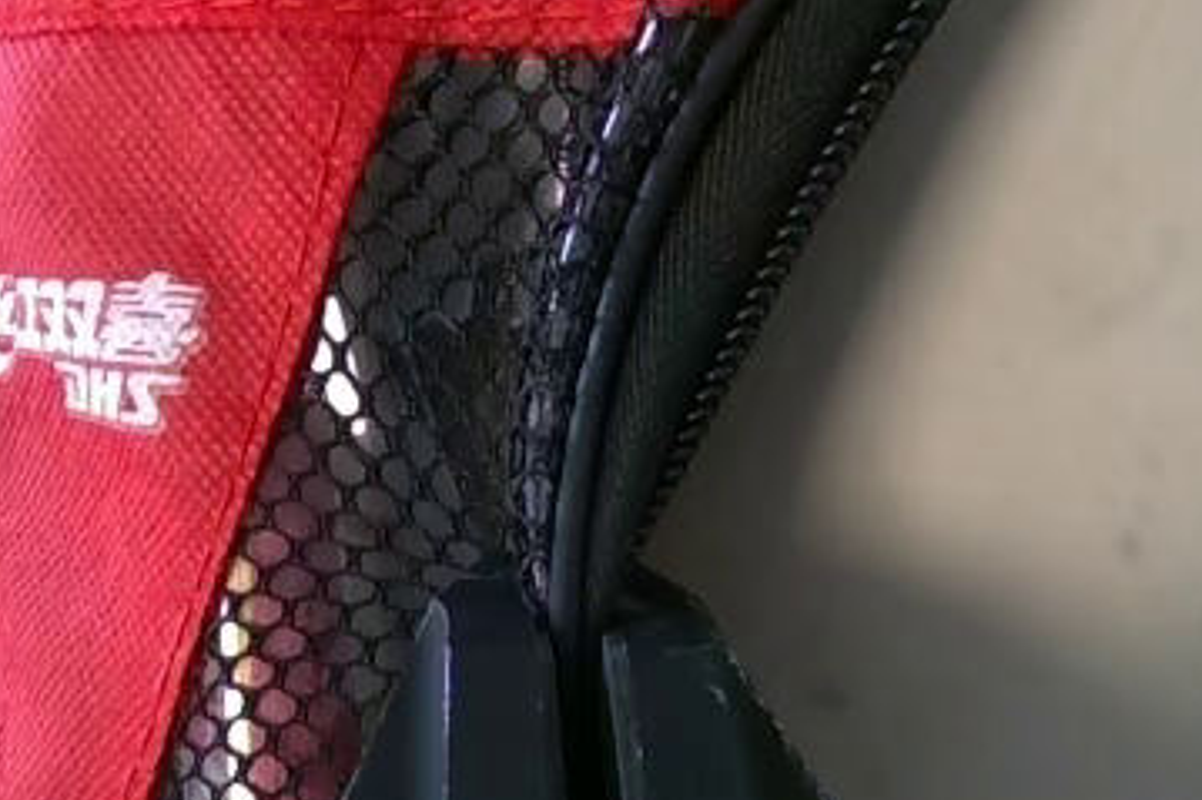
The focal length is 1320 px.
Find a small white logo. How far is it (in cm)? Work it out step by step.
Position in the image: (115, 343)
Edges: (88, 282), (88, 420)
Size in pixels = 420 - 282 = 138 px
Physical size ≈ 1.3 cm
Distance from the camera = focal length * physical size / size in pixels = 1320 * 1.3 / 138 = 12.4 cm
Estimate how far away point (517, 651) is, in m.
0.10
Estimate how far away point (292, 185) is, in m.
0.12
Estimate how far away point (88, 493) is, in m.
0.13
